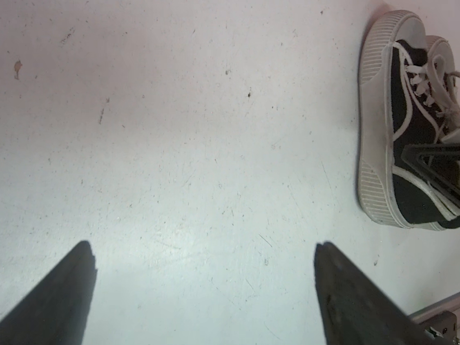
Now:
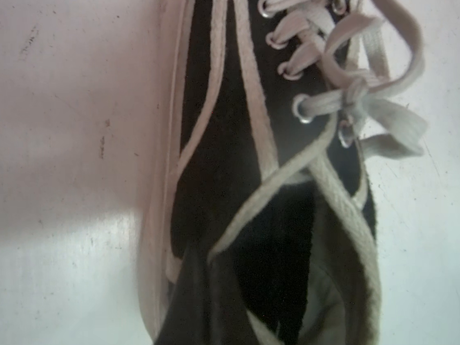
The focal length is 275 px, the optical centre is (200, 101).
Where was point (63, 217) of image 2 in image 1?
[65, 160]
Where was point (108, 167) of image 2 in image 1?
[103, 131]
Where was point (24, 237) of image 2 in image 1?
[35, 169]
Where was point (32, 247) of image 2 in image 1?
[39, 178]
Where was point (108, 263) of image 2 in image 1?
[91, 202]
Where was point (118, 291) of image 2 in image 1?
[94, 226]
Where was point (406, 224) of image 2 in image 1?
[307, 220]
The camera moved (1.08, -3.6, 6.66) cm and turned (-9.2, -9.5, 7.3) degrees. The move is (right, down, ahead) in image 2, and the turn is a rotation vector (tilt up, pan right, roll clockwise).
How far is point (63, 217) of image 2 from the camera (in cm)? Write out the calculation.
In image 1: (65, 160)
Lens distortion: small, but non-square pixels can throw off triangulation
Estimated depth ≈ 12.9 cm
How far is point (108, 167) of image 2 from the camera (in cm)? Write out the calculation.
In image 1: (103, 131)
Lens distortion: small
Without the rotation = (103, 131) rotated by (9.2, 9.5, -7.3) degrees = (154, 95)
Shift in y = 95 - 167 = -72 px
Pixels from centre = 95 - 101 = -6 px
Depth = (focal length * move down - pixels from centre * move ahead) / shift = (275 * (-3.6) - (-6) * 6.66) / (-72) = (-990 - (-39.96)) / (-72) = -950.04 / (-72) = 13.2 cm
